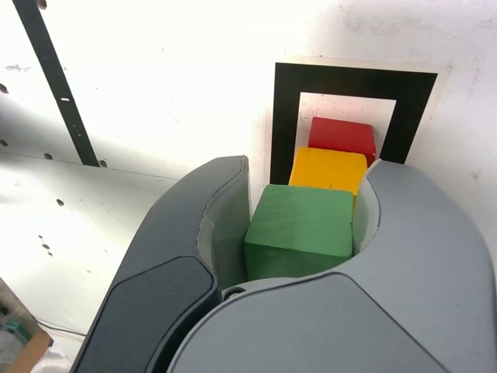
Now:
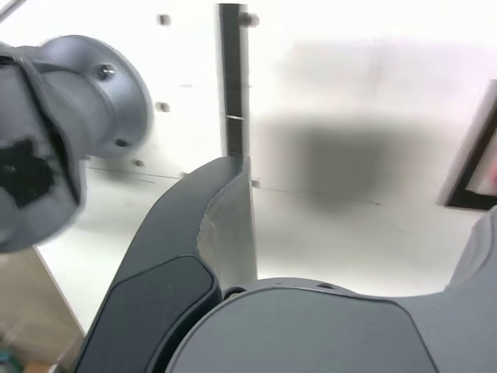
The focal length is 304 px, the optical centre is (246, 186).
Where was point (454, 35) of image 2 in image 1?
[220, 16]
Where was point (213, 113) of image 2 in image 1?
[45, 95]
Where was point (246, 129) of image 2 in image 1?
[78, 111]
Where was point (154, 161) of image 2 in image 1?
[15, 141]
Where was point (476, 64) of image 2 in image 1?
[250, 45]
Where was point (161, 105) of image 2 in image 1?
[0, 86]
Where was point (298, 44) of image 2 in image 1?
[90, 26]
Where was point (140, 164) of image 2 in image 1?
[5, 143]
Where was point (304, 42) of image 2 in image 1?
[94, 24]
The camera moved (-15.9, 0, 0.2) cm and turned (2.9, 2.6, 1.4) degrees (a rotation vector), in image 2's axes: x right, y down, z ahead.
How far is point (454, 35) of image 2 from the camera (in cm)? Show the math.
In image 1: (220, 16)
Lens distortion: small
With the camera's turn undone = (220, 16) rotated by (-2.9, -2.6, -1.4) degrees = (203, 36)
Disparity in x = 203 − 454 = -251 px
Pixels from centre = 203 − 246 = -43 px
Depth = (focal length × move right − pixels from centre × move ahead) / disparity = (304 × (-15.9) − (-43) × 0.2) / (-251) = (-4833.6 − (-8.6)) / (-251) = -4825 / (-251) = 19.2 cm
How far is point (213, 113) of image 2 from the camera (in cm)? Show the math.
In image 1: (45, 95)
Lens distortion: small
With the camera's turn undone = (45, 95) rotated by (-2.9, -2.6, -1.4) degrees = (25, 114)
Disparity in x = 25 − 213 = -188 px
Pixels from centre = 25 − 246 = -221 px
Depth = (focal length × move right − pixels from centre × move ahead) / disparity = (304 × (-15.9) − (-221) × 0.2) / (-188) = (-4833.6 − (-44.2)) / (-188) = -4789.4 / (-188) = 25.5 cm
